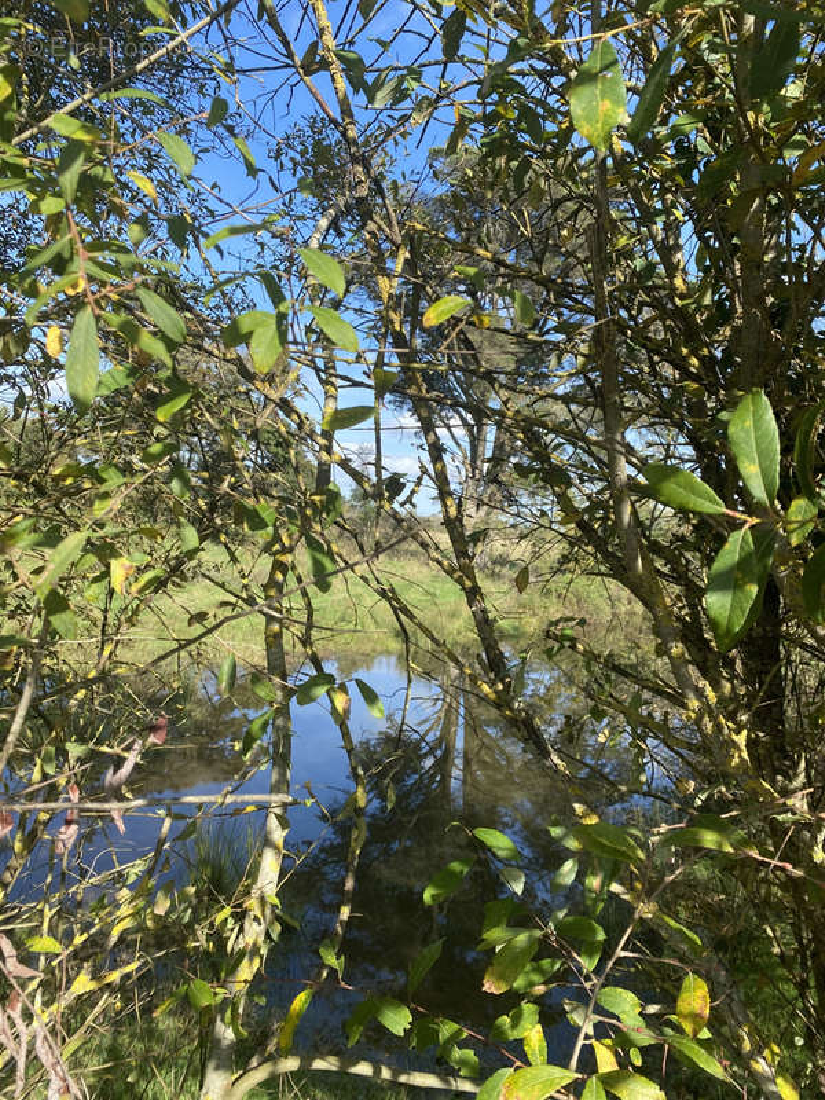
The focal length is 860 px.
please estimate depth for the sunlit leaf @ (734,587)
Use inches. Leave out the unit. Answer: 16.0
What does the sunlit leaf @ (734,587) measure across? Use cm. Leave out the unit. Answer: 2.5
